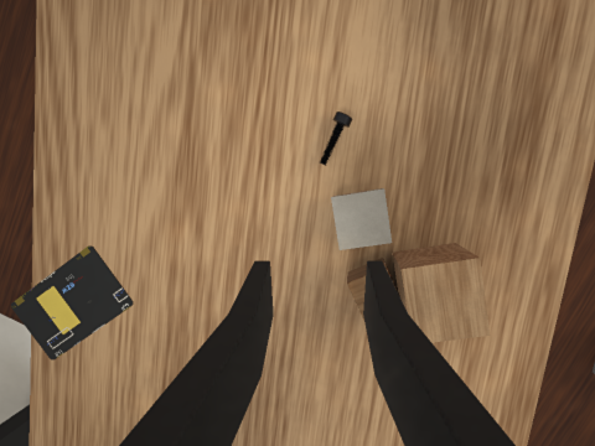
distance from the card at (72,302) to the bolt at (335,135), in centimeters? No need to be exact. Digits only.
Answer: 23
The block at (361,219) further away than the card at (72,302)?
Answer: No.
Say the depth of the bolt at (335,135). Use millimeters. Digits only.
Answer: 212
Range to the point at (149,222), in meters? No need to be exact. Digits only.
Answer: 0.25
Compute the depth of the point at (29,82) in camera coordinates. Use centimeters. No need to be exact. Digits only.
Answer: 25
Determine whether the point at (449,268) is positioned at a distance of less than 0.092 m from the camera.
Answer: No.
